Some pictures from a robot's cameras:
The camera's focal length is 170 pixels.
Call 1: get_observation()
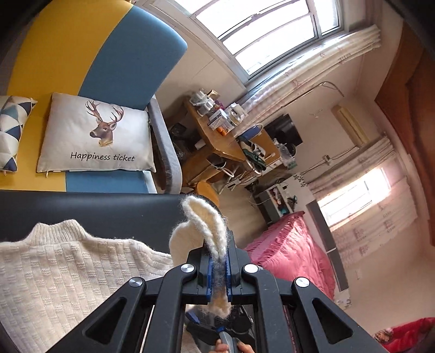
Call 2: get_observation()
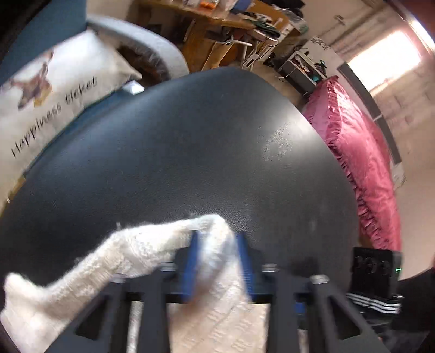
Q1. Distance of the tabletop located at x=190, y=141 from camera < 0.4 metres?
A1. Yes

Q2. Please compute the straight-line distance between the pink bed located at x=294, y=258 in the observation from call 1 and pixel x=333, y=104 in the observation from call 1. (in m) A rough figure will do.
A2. 2.6 metres

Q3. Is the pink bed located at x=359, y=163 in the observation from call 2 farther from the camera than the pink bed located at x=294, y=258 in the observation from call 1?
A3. No

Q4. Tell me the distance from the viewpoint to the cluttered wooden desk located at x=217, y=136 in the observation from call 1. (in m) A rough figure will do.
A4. 1.1 metres

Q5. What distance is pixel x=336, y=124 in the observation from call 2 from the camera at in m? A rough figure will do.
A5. 0.7 metres

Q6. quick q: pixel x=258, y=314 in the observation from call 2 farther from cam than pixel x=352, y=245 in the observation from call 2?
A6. No

